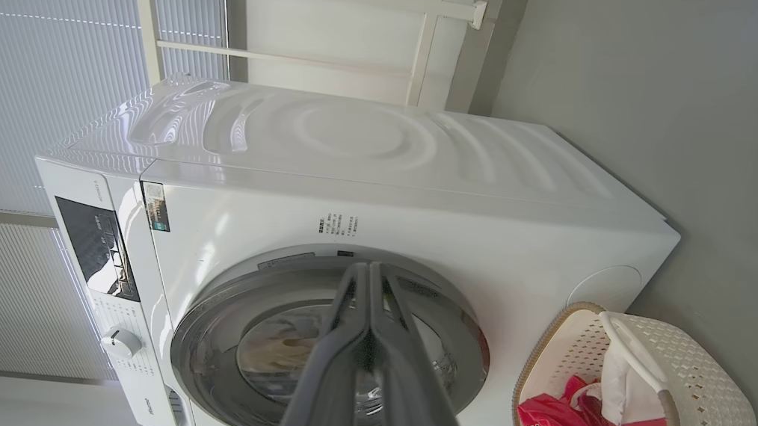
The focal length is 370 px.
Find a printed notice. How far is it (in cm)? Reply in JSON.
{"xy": [336, 223], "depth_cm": 46.8}
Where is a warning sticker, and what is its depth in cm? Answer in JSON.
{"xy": [153, 193], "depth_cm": 45.3}
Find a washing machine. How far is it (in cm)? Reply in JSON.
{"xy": [233, 187], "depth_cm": 44.9}
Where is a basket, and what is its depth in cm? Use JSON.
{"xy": [708, 412], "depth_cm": 36.3}
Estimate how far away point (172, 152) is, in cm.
49.6
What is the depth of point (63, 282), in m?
1.74
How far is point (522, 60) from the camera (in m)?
0.99
